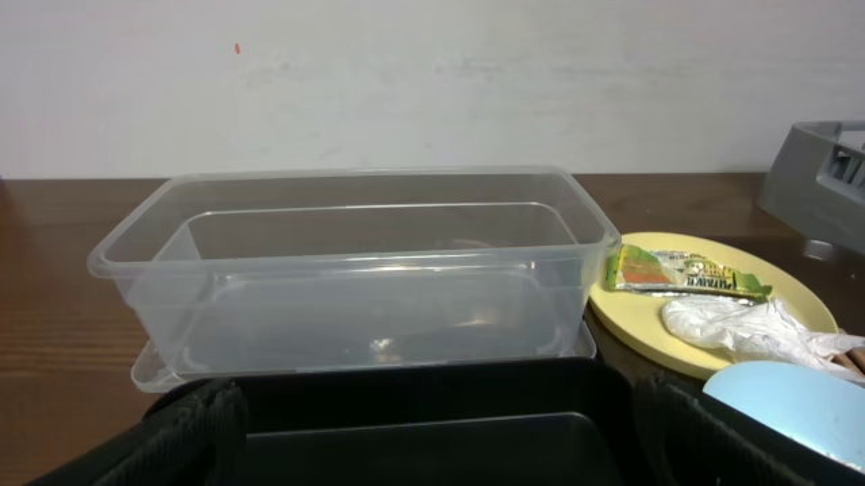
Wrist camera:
* **finger-to-light blue bowl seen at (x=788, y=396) gap:** 0.256 m
* **end effector to the yellow plate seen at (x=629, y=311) axial:** 0.228 m
* **end effector lateral offset to the yellow plate:** Right 0.159 m
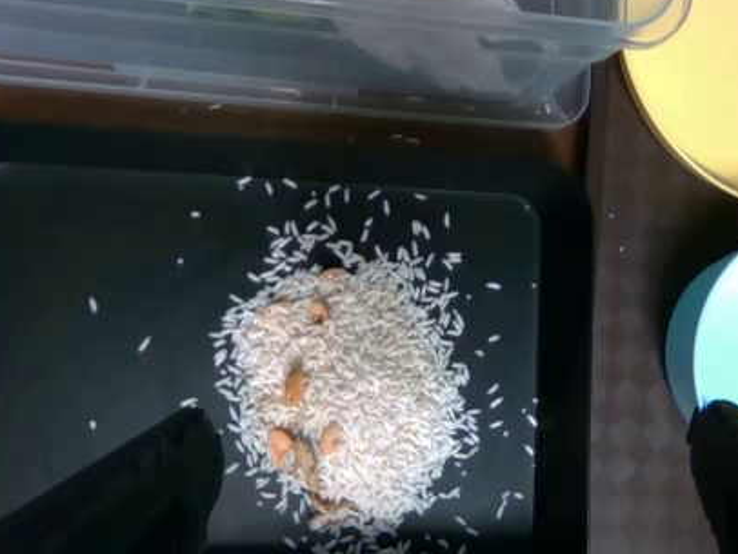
* **finger-to-black tray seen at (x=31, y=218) gap:** 0.234 m
